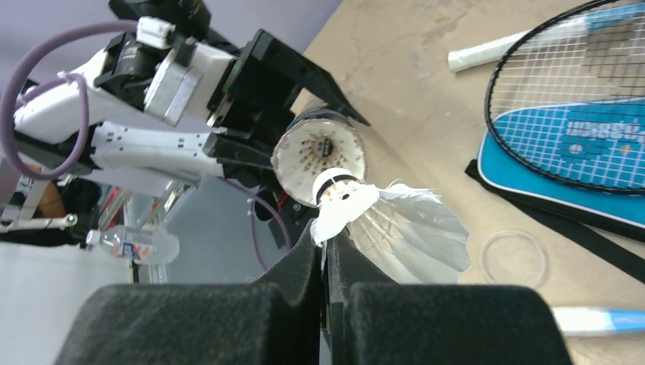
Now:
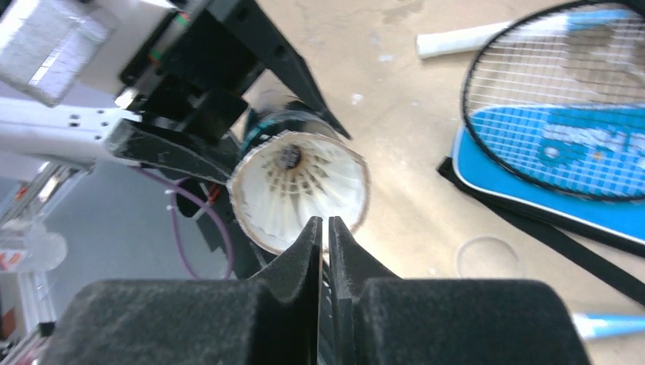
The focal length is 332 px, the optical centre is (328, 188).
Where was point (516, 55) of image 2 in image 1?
[538, 60]
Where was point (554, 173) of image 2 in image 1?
[577, 169]
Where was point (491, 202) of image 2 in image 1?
[516, 200]
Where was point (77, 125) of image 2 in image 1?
[183, 146]
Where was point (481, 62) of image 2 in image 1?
[504, 70]
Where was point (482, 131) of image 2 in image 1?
[506, 134]
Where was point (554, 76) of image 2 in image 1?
[576, 75]
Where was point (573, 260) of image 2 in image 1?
[600, 256]
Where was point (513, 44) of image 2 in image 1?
[534, 49]
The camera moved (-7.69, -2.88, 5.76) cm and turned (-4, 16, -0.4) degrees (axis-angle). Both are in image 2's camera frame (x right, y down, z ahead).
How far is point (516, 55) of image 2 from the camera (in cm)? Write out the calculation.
Same point in image 1: (538, 60)
Lens distortion: small
Without the rotation = (538, 60) rotated by (4, -16, 0.4) degrees = (430, 51)
Disparity in x = 430 - 516 = -86 px
Pixels from centre = 430 - 328 = 102 px
Depth = (focal length * move right - pixels from centre * move ahead) / disparity = (332 * (-7.69) - 102 * 5.76) / (-86) = (-2553.08 - 587.52) / (-86) = -3140.6 / (-86) = 36.5 cm
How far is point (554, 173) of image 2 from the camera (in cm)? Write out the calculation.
Same point in image 1: (577, 169)
Lens distortion: small
Without the rotation = (577, 169) rotated by (4, -16, 0.4) degrees = (456, 151)
Disparity in x = 456 - 554 = -98 px
Pixels from centre = 456 - 328 = 128 px
Depth = (focal length * move right - pixels from centre * move ahead) / disparity = (332 * (-7.69) - 128 * 5.76) / (-98) = (-2553.08 - 737.28) / (-98) = -3290.36 / (-98) = 33.6 cm
